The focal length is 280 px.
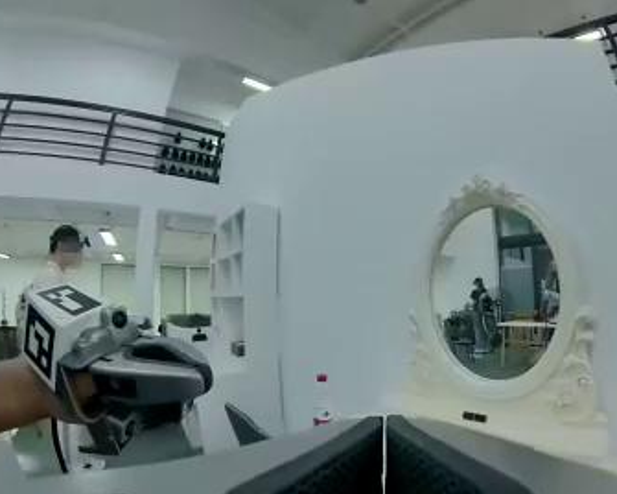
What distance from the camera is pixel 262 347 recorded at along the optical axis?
1.854 m

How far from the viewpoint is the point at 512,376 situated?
1.999 ft

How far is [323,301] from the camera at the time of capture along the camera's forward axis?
4.815 feet

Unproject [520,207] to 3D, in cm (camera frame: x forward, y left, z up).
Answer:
(63.4, -57.8, 13.1)

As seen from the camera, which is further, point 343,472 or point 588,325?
point 588,325

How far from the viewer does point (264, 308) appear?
1.911 meters

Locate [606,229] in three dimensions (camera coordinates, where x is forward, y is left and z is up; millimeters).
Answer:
(446, -726, 75)

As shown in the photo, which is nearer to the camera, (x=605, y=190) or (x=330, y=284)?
(x=605, y=190)

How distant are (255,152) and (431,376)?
8.407ft

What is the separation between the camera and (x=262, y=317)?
6.211 feet

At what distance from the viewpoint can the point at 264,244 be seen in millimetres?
1993

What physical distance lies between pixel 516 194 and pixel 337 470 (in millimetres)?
844

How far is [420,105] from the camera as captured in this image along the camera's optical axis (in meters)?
1.043

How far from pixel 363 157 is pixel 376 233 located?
1.311 ft

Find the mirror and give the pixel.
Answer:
(509, 294)

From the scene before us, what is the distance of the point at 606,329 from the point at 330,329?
1180mm

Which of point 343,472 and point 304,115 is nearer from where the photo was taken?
point 343,472

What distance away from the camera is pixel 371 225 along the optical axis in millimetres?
1208
